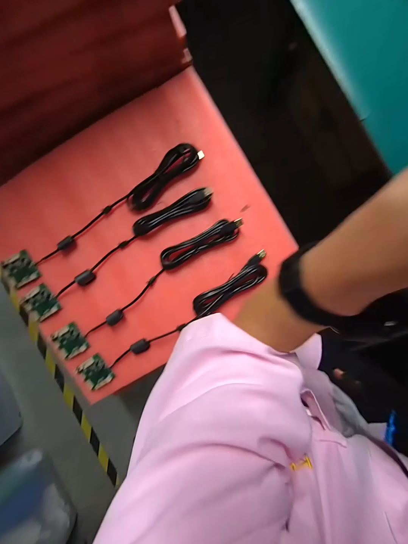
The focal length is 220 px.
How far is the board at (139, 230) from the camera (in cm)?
40.1
